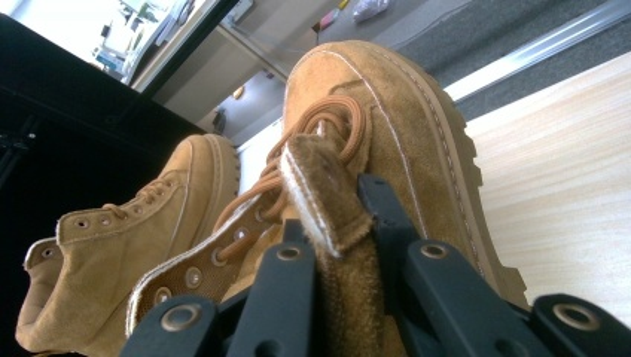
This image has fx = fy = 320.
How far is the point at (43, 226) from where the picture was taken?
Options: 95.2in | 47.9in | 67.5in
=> 47.9in
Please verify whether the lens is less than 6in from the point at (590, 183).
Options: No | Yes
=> No
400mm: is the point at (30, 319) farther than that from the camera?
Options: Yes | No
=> No
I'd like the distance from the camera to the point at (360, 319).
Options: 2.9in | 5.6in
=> 2.9in
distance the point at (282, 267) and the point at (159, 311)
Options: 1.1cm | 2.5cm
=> 2.5cm
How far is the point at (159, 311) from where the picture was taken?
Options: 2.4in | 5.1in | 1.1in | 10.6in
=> 2.4in
